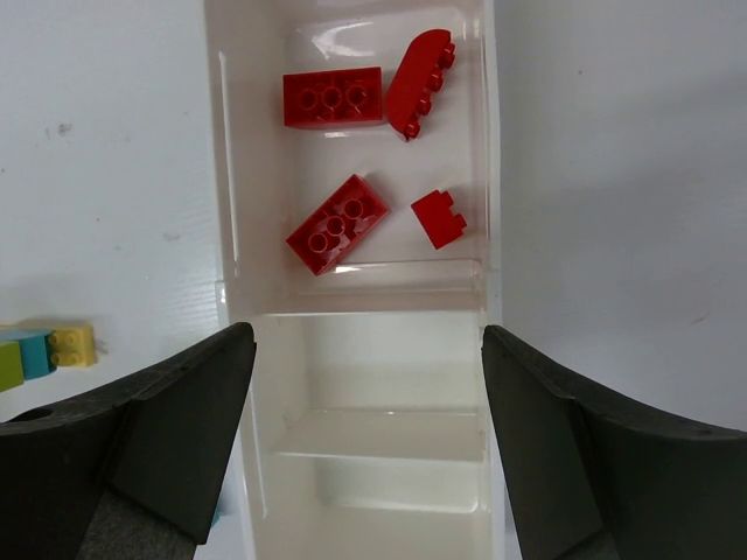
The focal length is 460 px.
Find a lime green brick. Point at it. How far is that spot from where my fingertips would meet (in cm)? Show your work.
Where the fingertips would meet: at (365, 335), depth ≈ 14.9 cm
Lime green brick: at (12, 368), depth ≈ 31.6 cm
Forward = object depth - fingertip depth = 31.6 - 14.9 = 16.7 cm
Right of the fingertips ≈ -25.3 cm
Down from the fingertips ≈ 4.5 cm
Straight-line distance = √(forward² + right² + down²) = √(16.7² + (-25.3)² + 4.5²) = 30.6 cm
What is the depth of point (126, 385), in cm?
9.3
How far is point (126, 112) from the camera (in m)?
0.34
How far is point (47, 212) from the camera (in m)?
0.36
